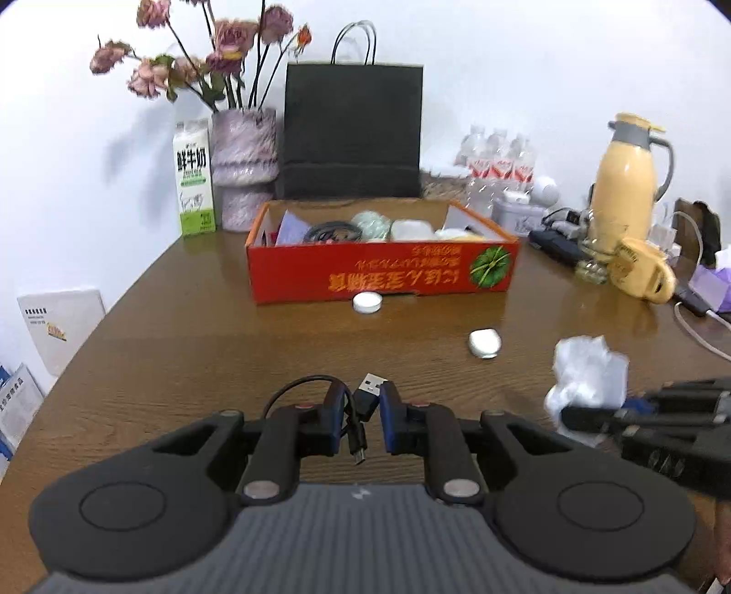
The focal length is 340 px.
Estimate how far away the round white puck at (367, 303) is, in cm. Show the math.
Physical size ≈ 3.2 cm
Endpoints: (352, 303), (382, 303)
Size in the image = 382 − 352 = 30 px
Distance from the camera = focal length × physical size ÷ size in the image = 340 × 3.2 ÷ 30 = 36.3 cm
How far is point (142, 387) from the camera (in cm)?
25.1
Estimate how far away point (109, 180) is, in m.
0.618
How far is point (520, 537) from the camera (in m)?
0.043
